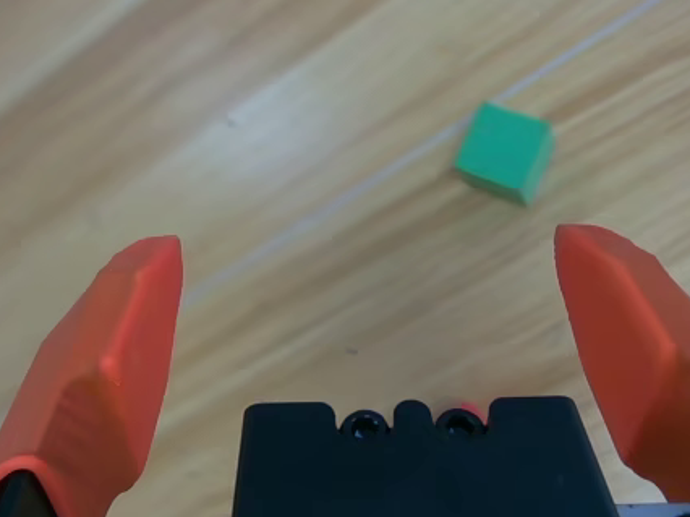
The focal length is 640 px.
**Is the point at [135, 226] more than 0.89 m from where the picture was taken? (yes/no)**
no

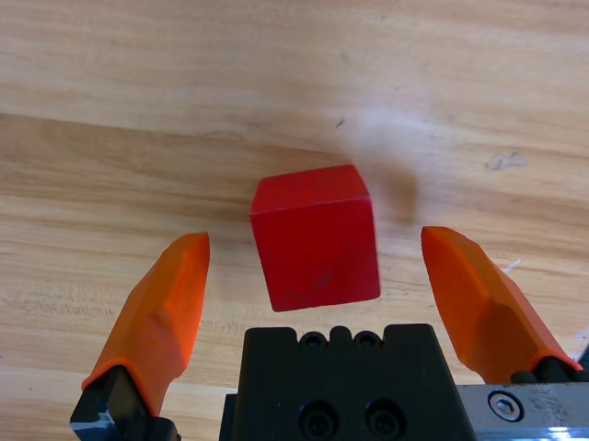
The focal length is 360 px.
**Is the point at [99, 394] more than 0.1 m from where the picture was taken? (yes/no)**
no

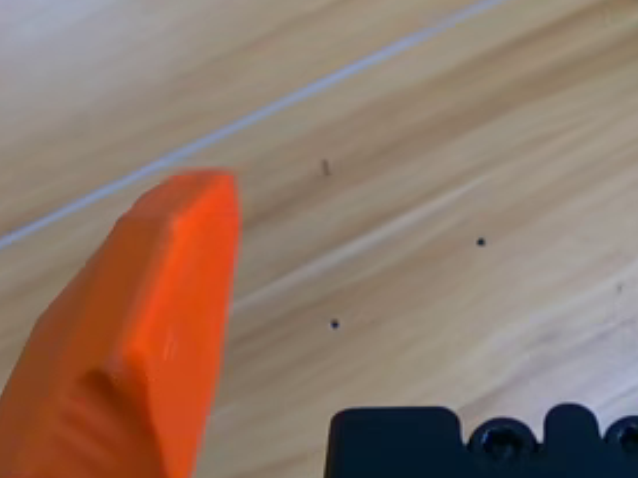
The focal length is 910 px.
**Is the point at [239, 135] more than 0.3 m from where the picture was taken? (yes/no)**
yes

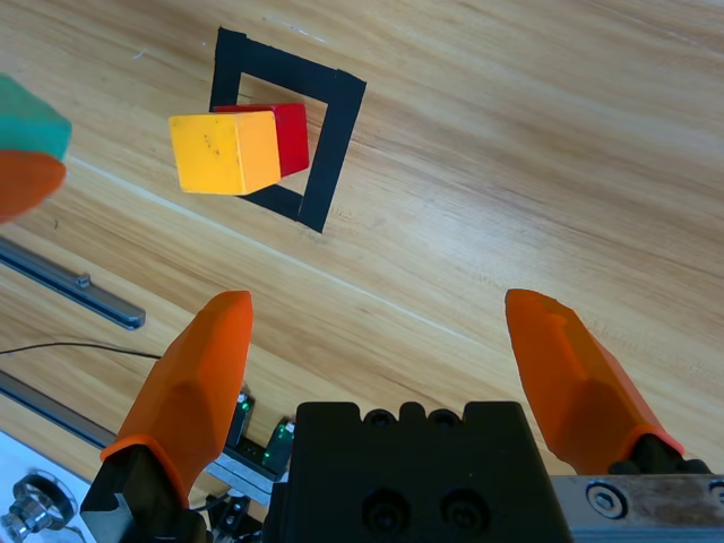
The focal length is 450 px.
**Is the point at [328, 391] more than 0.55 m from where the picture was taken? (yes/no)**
no

